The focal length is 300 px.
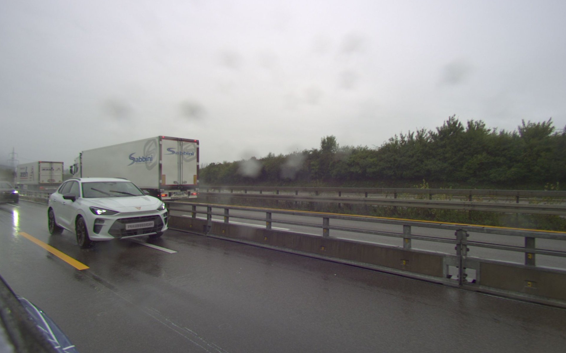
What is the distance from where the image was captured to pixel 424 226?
31.4 feet

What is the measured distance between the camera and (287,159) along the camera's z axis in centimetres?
5166

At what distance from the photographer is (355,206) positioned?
13547mm

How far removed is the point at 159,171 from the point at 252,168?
36.2 m

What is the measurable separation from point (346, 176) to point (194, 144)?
29.2 meters

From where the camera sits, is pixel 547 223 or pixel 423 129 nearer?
pixel 547 223

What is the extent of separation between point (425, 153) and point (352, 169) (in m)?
9.17

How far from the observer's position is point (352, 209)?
13938mm

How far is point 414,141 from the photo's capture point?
37.0 meters

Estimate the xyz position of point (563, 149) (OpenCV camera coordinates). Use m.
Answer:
(25.53, -2.44, 27.22)

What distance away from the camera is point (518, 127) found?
3083cm

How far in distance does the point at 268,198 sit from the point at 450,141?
26414 millimetres

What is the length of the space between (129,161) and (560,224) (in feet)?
69.3

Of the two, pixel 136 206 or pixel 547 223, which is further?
pixel 547 223

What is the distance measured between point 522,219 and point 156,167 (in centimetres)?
1673

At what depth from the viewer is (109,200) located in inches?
291

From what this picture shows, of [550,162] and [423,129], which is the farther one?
[423,129]

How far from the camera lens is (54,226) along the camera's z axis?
8200 mm

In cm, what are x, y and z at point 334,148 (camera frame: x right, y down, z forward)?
(802, -424, 4653)

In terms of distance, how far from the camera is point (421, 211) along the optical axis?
11570 mm

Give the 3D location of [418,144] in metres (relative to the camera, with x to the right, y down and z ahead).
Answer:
(16.19, -3.69, 35.46)

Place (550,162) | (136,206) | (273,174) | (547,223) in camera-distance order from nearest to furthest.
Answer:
(136,206) → (547,223) → (550,162) → (273,174)

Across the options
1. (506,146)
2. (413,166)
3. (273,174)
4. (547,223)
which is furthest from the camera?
(273,174)
